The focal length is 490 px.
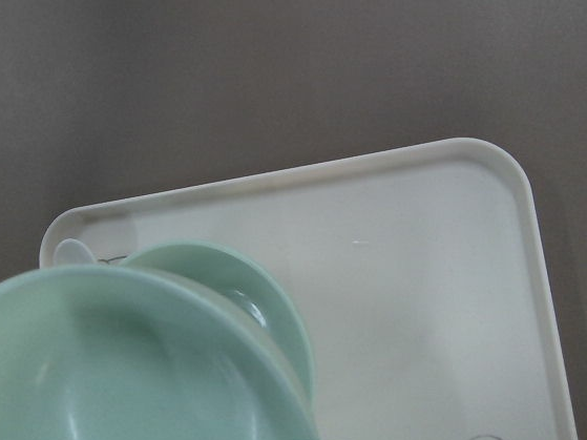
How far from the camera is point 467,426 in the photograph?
0.264 m

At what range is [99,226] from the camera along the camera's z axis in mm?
326

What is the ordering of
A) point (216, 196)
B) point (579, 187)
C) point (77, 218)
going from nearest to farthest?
1. point (579, 187)
2. point (216, 196)
3. point (77, 218)

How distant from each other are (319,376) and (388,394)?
0.039m

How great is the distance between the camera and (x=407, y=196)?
276 mm

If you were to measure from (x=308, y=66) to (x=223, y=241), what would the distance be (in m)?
0.120

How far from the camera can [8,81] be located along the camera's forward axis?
1.159 ft

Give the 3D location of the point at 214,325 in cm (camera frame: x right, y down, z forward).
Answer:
(-3.4, 4.5, 20.8)

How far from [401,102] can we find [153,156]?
162 mm

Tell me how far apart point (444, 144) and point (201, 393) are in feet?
0.579

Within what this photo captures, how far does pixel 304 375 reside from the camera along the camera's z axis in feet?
0.924

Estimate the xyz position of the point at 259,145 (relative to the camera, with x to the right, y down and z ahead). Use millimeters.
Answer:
(-21, -46, 301)

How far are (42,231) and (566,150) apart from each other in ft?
1.097

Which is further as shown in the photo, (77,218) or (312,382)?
(77,218)

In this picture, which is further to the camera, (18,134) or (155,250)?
(18,134)

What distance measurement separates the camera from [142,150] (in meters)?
0.322

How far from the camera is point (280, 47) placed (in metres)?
0.300

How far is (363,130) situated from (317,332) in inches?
4.77

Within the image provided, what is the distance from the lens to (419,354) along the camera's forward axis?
271 millimetres

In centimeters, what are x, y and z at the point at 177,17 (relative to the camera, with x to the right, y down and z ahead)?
(-7.7, -13.5, 31.9)

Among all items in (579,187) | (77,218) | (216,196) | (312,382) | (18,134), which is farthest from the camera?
(18,134)

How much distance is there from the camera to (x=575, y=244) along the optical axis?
0.254 meters

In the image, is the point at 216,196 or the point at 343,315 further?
the point at 216,196
